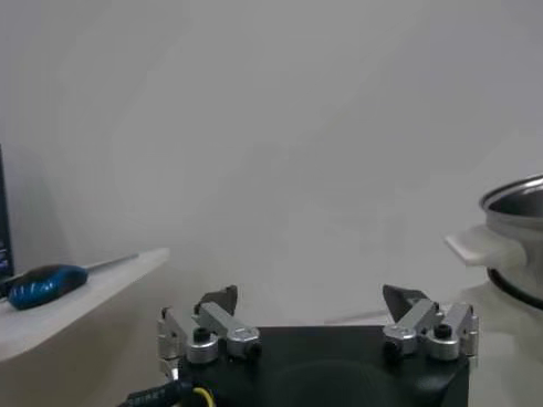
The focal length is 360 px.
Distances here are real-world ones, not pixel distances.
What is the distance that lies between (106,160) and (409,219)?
57.1 centimetres

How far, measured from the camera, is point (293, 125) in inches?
25.01

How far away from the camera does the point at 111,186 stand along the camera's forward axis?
0.713 m

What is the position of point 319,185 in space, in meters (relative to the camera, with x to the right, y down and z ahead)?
(0.085, -0.032, 0.641)

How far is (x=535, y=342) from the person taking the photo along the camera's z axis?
0.282 meters

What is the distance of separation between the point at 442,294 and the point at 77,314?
1.855 feet

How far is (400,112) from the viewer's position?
600 millimetres

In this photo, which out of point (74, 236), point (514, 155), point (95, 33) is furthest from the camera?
point (74, 236)

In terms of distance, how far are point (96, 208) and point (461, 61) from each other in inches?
27.87

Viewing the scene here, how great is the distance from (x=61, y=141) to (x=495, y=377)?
0.808 m

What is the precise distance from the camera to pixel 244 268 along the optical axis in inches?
27.02

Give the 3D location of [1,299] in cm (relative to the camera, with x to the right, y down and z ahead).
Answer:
(-37.0, 13.2, 51.6)

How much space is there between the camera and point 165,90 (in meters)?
0.671

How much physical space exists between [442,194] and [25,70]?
806 mm

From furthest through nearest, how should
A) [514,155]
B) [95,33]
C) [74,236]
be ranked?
[74,236], [95,33], [514,155]

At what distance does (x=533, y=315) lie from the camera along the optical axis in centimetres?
27.4

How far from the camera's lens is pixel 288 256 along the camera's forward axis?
669 mm

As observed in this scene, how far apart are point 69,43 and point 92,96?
0.106 metres

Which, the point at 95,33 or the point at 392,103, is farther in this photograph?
the point at 95,33

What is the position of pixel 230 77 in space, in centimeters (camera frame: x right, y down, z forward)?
(-7.1, -22.0, 64.6)

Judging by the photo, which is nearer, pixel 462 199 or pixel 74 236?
pixel 462 199

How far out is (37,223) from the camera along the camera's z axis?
2.469 feet
